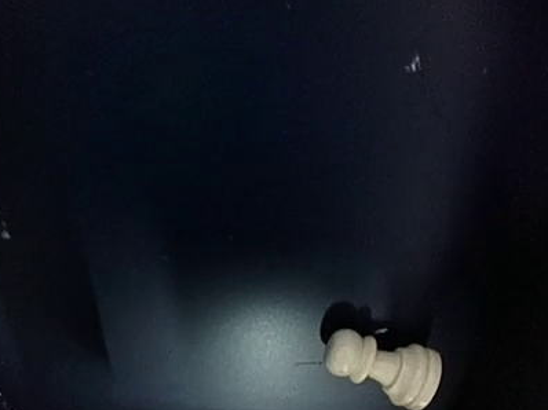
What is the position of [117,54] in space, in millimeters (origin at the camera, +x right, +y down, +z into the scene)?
(-31, -31, 89)

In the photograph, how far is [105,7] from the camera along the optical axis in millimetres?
86

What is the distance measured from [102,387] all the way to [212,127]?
7.5cm

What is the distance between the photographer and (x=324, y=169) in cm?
10.0

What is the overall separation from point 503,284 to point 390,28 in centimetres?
6.9

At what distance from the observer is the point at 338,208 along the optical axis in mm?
103

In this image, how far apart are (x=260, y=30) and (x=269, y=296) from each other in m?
0.06

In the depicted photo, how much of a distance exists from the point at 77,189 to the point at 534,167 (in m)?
0.10

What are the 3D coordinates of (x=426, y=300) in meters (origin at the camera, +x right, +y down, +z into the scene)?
(0.038, 0.023, 0.111)

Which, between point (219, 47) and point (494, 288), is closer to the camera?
point (219, 47)

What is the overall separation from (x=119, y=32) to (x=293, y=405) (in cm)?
10.0

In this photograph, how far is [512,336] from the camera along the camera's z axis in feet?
0.36

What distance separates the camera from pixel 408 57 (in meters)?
0.09

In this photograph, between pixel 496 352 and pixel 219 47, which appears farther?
pixel 496 352

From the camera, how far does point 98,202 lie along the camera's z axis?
0.324ft

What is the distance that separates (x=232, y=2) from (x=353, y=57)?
2.7 cm

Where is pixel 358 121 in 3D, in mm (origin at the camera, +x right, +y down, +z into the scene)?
(18, -17, 97)

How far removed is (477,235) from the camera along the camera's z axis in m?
0.11

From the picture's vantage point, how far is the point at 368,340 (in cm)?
10.8

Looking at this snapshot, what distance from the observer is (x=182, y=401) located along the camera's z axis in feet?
0.38
